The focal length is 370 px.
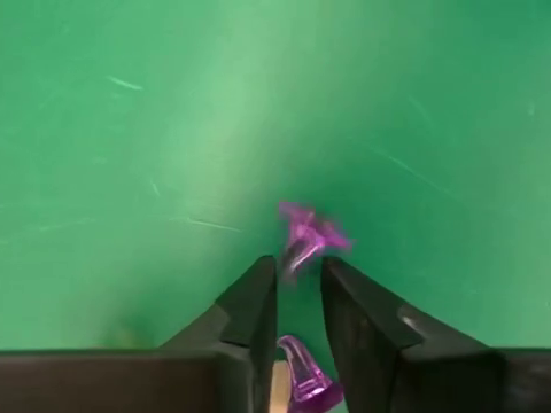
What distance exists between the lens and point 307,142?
0.345 feet

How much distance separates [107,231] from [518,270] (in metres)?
0.12

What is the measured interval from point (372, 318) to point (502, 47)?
0.292 feet

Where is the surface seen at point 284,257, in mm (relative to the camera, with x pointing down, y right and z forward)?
(14, 2, 105)

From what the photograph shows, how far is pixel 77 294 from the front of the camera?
10.3 cm

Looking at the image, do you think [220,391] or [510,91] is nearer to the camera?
[220,391]

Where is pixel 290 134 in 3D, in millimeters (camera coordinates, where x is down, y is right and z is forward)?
(-20, 4, 105)

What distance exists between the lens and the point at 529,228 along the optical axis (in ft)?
0.35

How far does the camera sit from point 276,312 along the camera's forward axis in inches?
3.45

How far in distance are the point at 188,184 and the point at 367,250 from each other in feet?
0.18

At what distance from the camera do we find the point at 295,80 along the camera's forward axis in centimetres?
10.5

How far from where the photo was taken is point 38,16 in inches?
4.11

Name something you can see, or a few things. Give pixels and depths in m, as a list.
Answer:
- purple trinket (309, 234): 0.105 m

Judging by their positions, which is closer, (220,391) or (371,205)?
(220,391)

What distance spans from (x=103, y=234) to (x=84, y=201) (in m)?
0.01

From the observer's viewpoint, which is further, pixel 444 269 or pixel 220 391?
pixel 444 269

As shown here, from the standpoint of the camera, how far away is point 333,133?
0.10 meters

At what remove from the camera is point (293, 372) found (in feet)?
0.34
